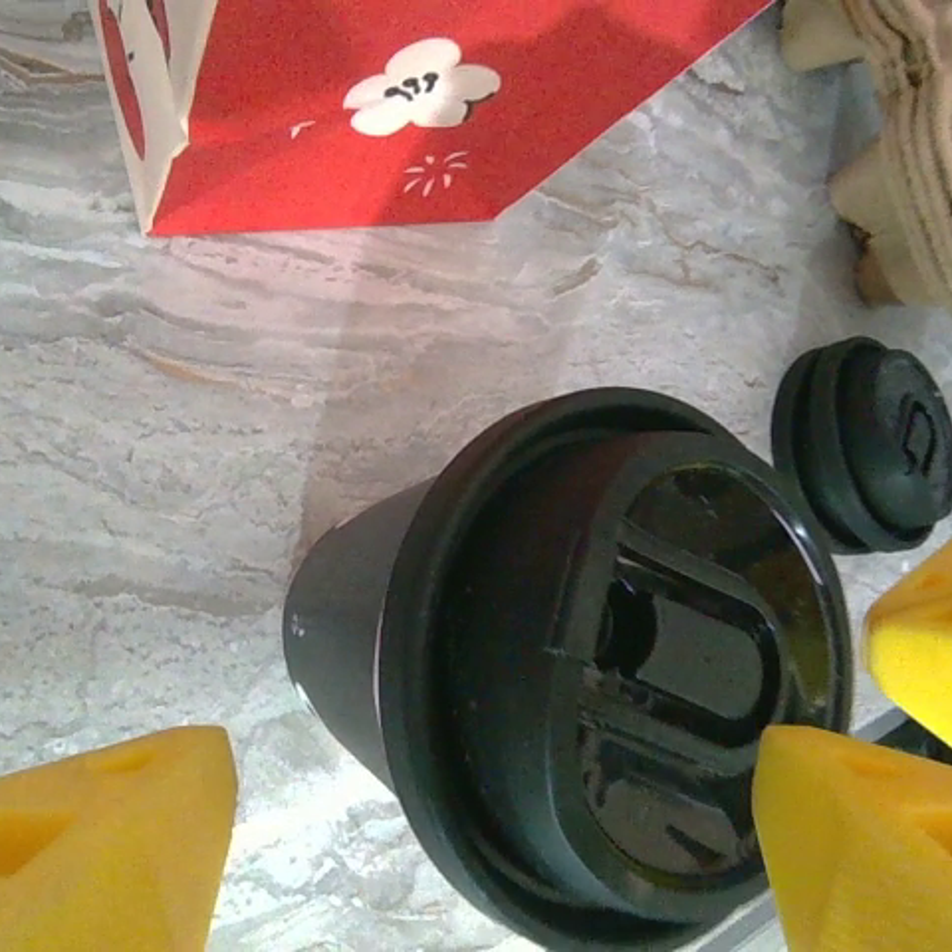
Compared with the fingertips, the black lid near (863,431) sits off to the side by five inches to the right.
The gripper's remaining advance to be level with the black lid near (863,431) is eight inches.
